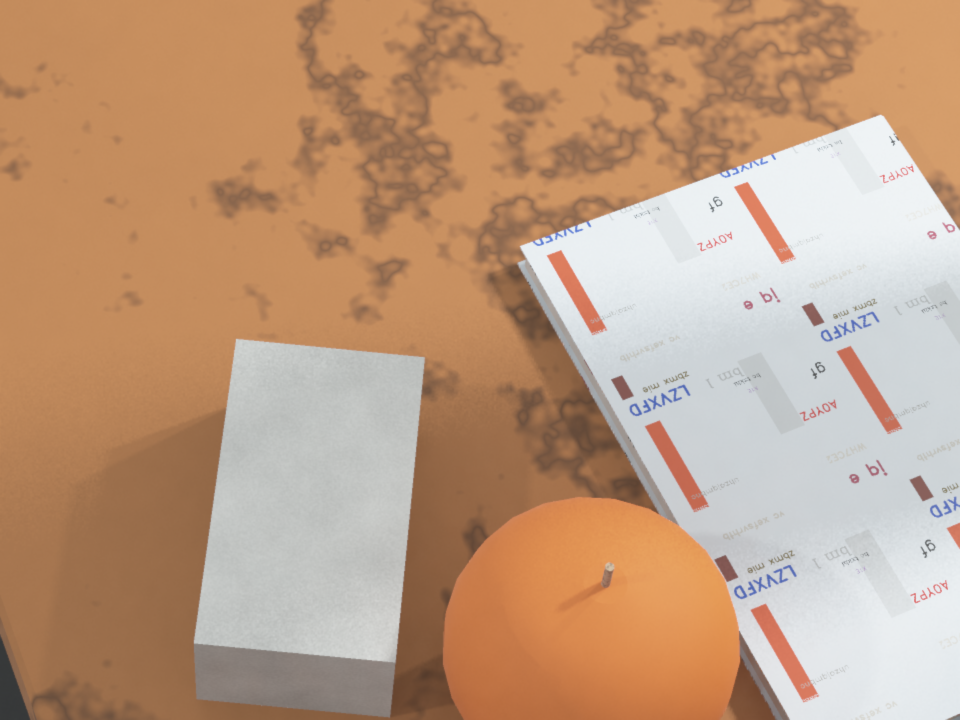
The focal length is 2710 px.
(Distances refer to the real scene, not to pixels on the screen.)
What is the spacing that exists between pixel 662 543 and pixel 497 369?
0.418 ft

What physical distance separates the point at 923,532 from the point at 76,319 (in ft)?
0.891

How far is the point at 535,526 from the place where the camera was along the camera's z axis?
0.749 m

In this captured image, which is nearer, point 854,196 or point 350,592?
point 350,592

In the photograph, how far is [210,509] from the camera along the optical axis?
2.696 ft

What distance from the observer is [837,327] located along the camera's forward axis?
0.859 meters

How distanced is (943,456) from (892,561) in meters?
0.042

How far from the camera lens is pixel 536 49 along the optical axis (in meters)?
0.921

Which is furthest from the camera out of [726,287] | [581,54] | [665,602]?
[581,54]

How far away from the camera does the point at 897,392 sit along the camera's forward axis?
84.8 centimetres

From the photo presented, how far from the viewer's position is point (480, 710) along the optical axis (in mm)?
742

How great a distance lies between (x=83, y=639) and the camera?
79.7 centimetres

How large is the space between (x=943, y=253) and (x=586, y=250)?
116 millimetres

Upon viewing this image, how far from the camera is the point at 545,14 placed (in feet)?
3.050

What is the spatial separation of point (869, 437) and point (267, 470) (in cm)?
19.0

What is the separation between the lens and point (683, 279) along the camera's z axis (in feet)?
2.835

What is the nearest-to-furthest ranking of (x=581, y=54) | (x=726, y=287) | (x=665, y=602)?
(x=665, y=602), (x=726, y=287), (x=581, y=54)

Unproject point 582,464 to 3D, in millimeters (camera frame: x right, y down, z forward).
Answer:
(32, 32, 839)

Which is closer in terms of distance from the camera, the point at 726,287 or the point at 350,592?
the point at 350,592

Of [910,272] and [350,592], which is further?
[910,272]

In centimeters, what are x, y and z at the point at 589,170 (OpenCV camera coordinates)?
(3.6, -6.3, 89.7)

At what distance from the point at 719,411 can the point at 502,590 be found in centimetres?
13.2

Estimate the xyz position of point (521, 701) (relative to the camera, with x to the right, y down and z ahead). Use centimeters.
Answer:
(1.1, 9.2, 73.0)
